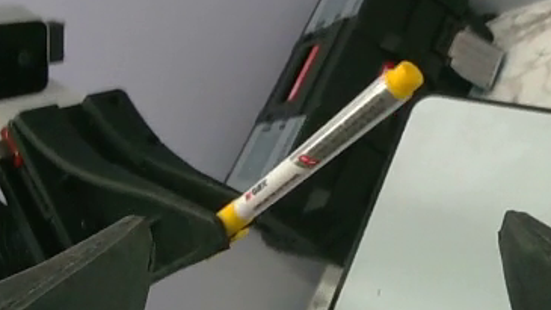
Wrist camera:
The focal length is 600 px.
Depth-wise, along the approach, the yellow-ended marker seen at <397, 83> lies in front of the fingers by 5.1 cm.
To grasp the yellow-ended marker seen at <397, 83>, the jaws have to slide right.
